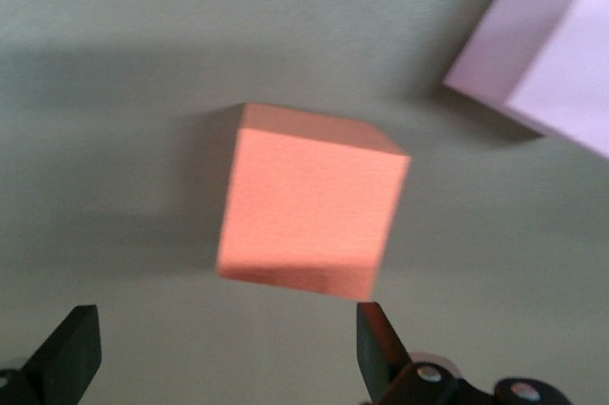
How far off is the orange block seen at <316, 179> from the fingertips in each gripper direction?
right: 3.1 centimetres, up: 5.1 centimetres, back: 0.7 centimetres
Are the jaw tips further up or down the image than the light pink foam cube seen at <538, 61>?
down
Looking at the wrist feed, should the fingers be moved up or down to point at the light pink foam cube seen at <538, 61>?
up
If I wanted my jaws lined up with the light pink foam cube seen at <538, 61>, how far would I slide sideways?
right: 10.3 centimetres
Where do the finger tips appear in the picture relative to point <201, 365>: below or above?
above
